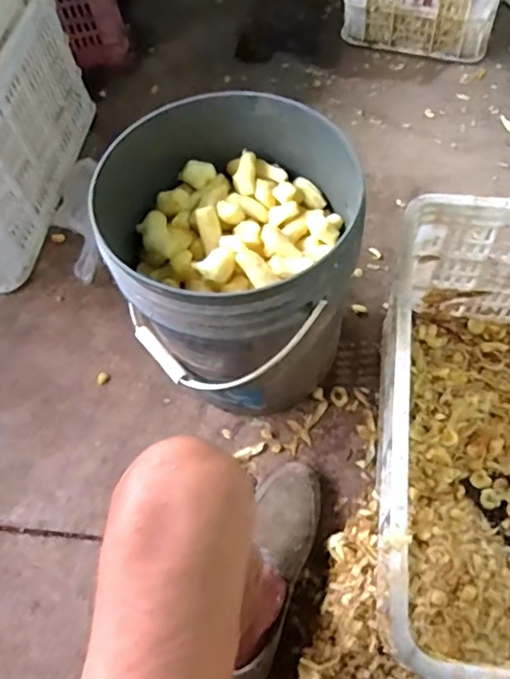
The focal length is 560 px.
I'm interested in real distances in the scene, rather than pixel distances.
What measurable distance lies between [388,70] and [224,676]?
50.81 inches

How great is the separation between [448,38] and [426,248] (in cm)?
76.7

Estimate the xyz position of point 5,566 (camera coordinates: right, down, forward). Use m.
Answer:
(-0.336, 0.305, 0.811)

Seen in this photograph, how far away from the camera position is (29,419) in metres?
0.91

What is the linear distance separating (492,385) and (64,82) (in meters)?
0.99

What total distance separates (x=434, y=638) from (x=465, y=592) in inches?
2.46

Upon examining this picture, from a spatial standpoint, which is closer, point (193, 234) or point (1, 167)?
point (193, 234)

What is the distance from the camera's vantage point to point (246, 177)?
737 millimetres

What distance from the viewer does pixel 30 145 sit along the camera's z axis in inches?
40.11

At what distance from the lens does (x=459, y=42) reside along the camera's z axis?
1.22m

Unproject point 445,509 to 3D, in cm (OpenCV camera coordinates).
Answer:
(24.9, 22.0, 72.2)

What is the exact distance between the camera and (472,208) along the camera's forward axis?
0.68 meters

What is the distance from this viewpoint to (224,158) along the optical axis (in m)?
0.74

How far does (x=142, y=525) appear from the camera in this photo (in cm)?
33.0

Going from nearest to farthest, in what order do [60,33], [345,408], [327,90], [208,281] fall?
[208,281], [345,408], [60,33], [327,90]

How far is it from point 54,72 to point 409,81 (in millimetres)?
770

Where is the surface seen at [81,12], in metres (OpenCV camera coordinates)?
(-0.377, -0.718, 1.202)

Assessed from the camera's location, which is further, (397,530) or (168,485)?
(397,530)

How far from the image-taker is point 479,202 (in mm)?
680

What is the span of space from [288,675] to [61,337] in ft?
2.02

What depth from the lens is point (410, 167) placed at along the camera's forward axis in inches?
42.80

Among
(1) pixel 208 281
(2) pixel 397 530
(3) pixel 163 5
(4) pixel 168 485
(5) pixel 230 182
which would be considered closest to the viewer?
(4) pixel 168 485

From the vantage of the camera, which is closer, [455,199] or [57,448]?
[455,199]
